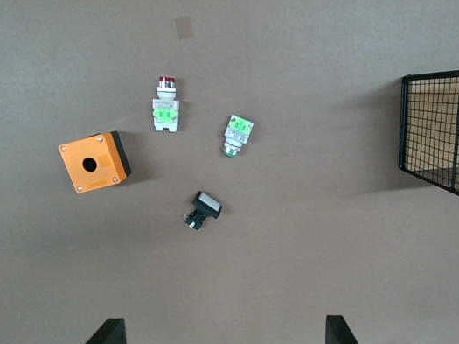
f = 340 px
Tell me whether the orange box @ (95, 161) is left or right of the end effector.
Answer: Left
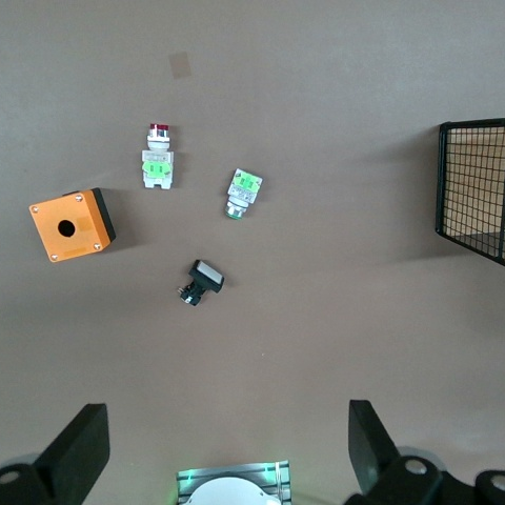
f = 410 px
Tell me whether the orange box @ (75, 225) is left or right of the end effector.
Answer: Left
